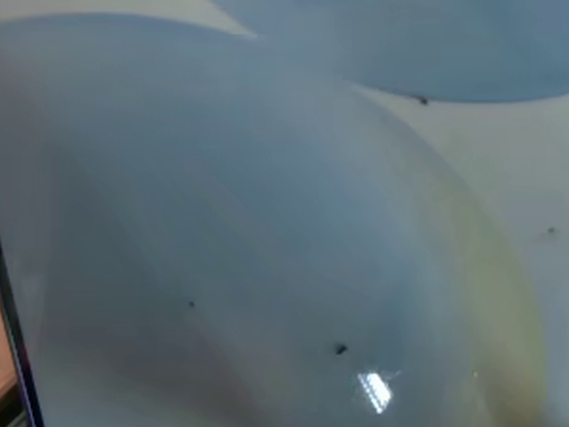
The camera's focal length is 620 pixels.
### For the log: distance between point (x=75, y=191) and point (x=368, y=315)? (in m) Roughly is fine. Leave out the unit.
0.04

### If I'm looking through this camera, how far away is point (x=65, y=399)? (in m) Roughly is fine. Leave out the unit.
0.08

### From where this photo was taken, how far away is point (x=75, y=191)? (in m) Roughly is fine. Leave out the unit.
0.07

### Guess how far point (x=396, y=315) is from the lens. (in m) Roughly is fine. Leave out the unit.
0.07

